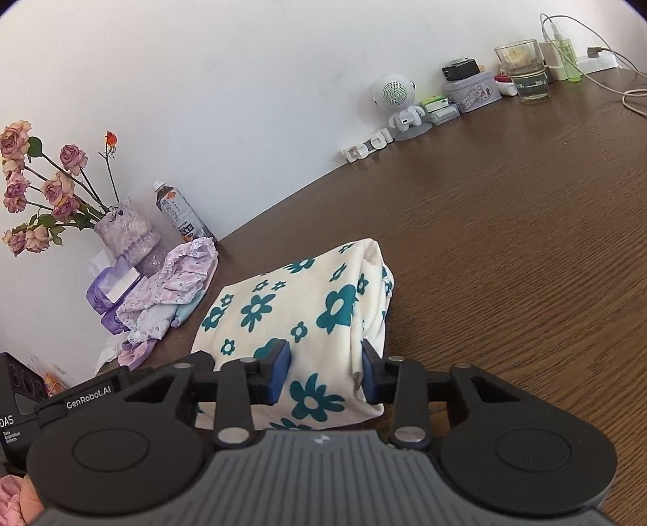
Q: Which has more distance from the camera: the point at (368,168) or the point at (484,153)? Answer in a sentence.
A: I think the point at (368,168).
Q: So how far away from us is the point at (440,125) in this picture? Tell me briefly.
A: Maybe 0.491 m.
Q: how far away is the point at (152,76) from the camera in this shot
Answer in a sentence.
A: The point at (152,76) sits about 0.492 m away.
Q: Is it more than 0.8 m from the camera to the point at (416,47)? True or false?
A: False
